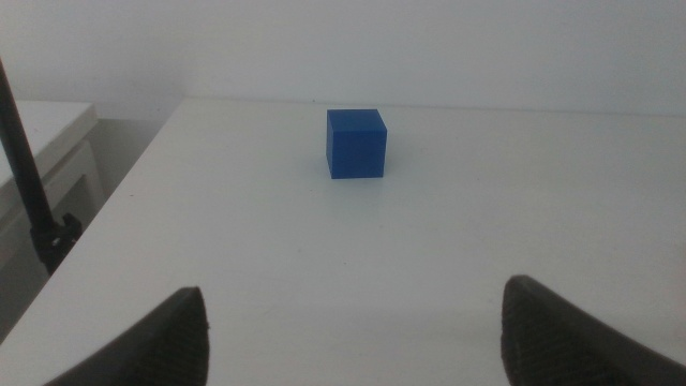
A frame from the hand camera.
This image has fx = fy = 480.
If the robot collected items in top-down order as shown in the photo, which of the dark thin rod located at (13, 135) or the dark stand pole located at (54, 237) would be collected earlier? the dark thin rod
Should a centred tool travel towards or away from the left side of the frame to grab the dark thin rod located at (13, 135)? towards
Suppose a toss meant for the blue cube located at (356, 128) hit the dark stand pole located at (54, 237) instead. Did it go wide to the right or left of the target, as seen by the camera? left
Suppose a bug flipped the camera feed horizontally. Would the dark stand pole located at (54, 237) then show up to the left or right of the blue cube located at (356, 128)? right
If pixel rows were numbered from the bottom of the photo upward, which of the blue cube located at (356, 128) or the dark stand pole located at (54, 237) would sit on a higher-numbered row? the blue cube
